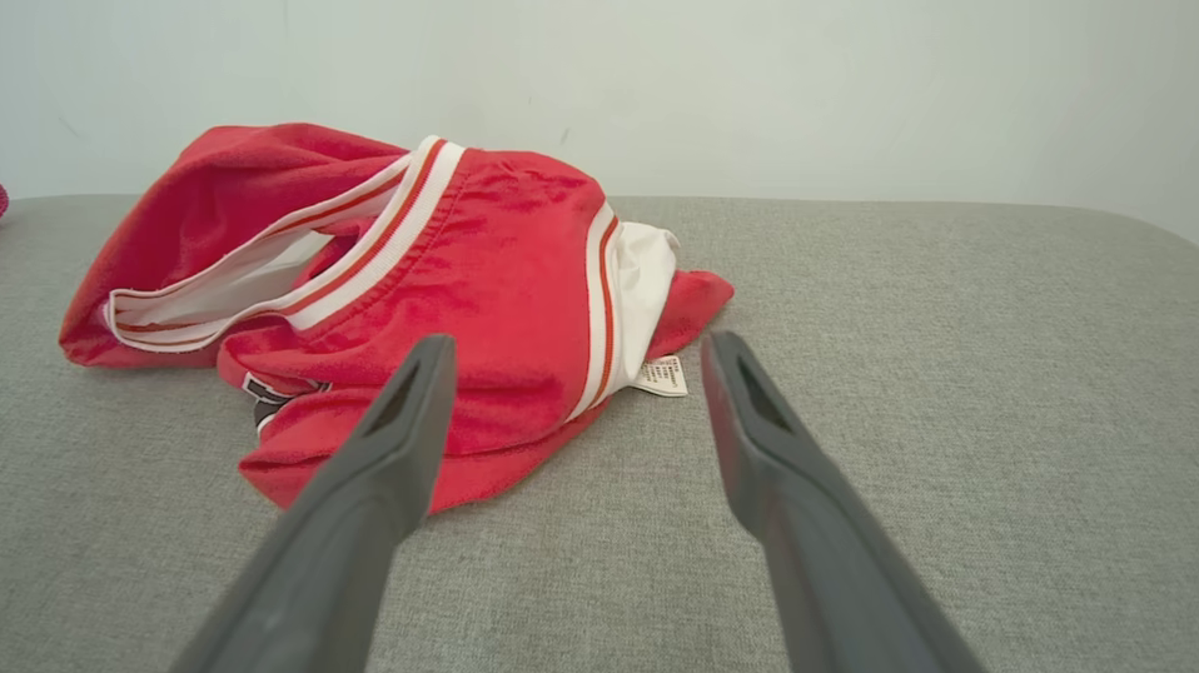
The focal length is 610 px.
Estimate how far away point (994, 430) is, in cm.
24.6
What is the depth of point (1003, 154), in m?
0.567
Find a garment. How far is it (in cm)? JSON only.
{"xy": [318, 245], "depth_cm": 26.5}
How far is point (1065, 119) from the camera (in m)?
0.544
